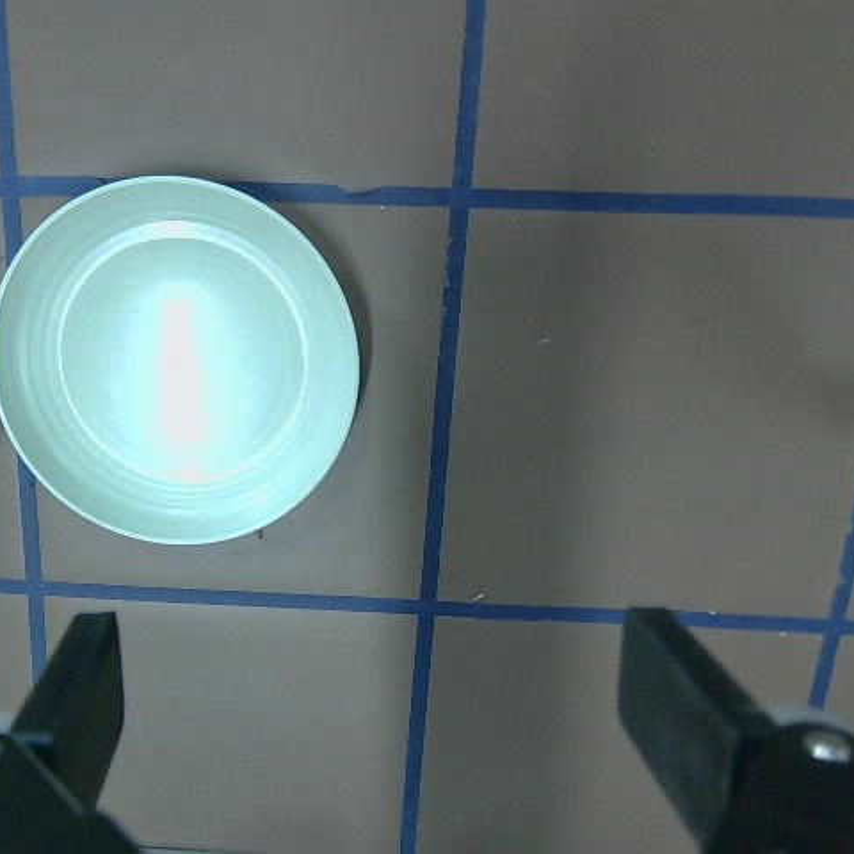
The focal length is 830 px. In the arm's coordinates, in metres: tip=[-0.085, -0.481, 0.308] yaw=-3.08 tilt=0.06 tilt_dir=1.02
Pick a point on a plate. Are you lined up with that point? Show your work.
Plate: pixel (175, 347)
Going straight down, the gripper lands at: (363, 351)
Error right in the image ≈ -0.103 m
Error up in the image ≈ 0.004 m
Image right, in the arm's axes = (cos(yaw), sin(yaw)) = (cos(-3.08), sin(-3.08)) = (-0.998, -0.062)
Image up, in the arm's axes = (-sin(yaw), cos(yaw)) = (0.062, -0.998)
Move = error right · image right + error up · image up = -0.103 · (-0.998, -0.062) + 0.004 · (0.062, -0.998) = (0.103, 0.002) m
Goal = tip + move = (-0.085, -0.481) + (0.103, 0.002) = (0.018, -0.479) m
Length of the move = √(0.103² + 0.002²) = 0.103 m
Lined up (within 0.02 m)? 0.103 ≥ 0.02, so no
